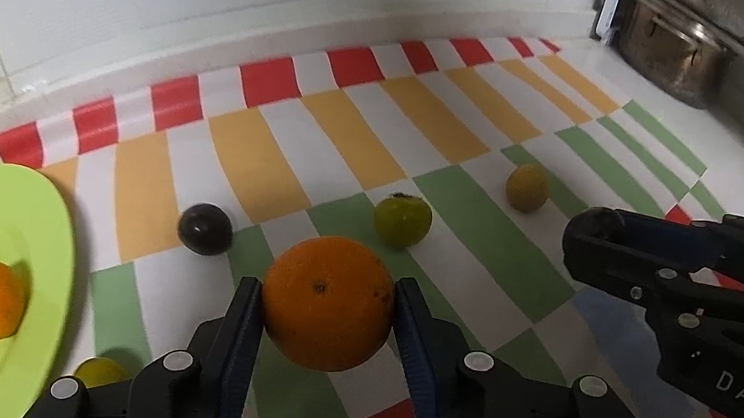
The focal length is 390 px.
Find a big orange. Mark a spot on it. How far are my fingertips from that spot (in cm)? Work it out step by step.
Where the fingertips would meet: pixel (326, 290), depth ≈ 13.1 cm
Big orange: pixel (329, 310), depth ≈ 10.3 cm
Forward = object depth - fingertip depth = 10.3 - 13.1 = -2.8 cm
Right of the fingertips ≈ 0.1 cm
Down from the fingertips ≈ -0.2 cm
Total distance = √(forward² + right² + down²) = √((-2.8)² + 0.1² + (-0.2)²) = 2.8 cm
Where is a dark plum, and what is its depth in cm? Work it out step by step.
Location: (204, 227)
Edges: (205, 203), (205, 256)
Apparent size = 256 - 203 = 53 px
Real size ≈ 2.6 cm
Depth = focal length · real size / apparent size = 390 · 2.6 / 53 = 19.1 cm
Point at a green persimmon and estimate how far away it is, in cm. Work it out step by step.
Location: (401, 223)
Edges: (378, 236), (428, 203)
Apparent size = √((428 - 378)² + (236 - 203)²) = 60 px
Real size ≈ 3.0 cm
Depth = focal length · real size / apparent size = 390 · 3.0 / 60 = 19.5 cm
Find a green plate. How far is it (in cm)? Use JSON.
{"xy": [31, 201], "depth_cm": 19.1}
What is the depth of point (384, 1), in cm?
32.7
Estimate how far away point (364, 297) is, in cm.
10.6
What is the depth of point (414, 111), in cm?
29.4
